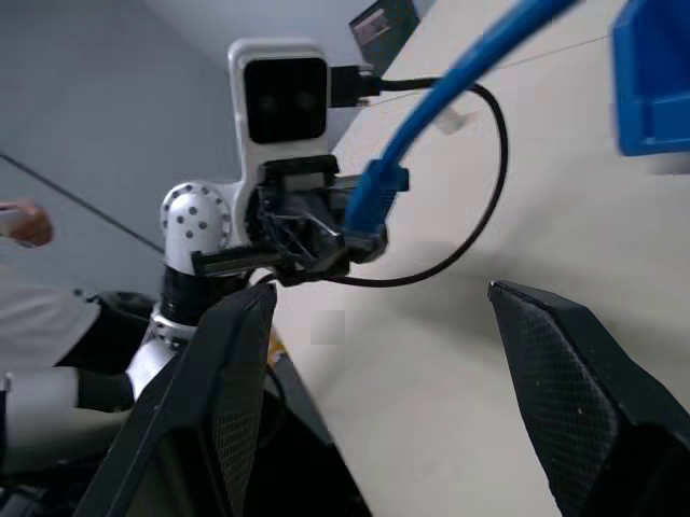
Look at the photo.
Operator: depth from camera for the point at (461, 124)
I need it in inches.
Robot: 17.6in.
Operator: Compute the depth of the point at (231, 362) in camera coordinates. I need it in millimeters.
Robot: 69mm.
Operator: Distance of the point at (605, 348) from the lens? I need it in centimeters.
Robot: 6.8cm.
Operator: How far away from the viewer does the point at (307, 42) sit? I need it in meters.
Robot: 0.205m.
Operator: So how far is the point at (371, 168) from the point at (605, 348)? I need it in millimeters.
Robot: 88mm.
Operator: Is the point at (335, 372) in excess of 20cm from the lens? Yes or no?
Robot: Yes.
